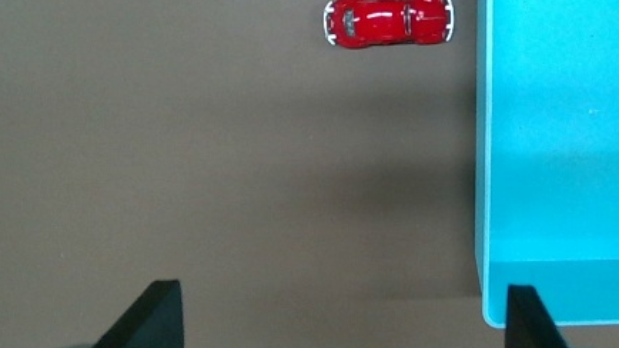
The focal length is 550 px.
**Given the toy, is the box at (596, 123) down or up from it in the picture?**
Down.

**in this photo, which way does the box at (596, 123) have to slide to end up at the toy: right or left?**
Left.

